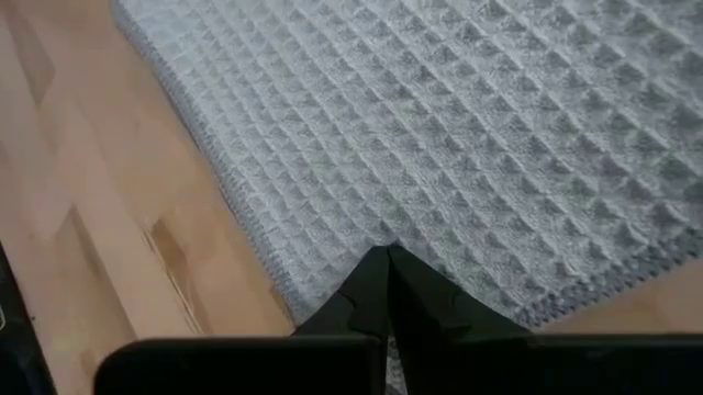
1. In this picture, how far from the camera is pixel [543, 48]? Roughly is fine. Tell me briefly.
The depth is 8 centimeters.
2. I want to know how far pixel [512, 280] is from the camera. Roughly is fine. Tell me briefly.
Looks like 9 centimeters.
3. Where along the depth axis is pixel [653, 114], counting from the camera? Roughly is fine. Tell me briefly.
8 centimeters or so.
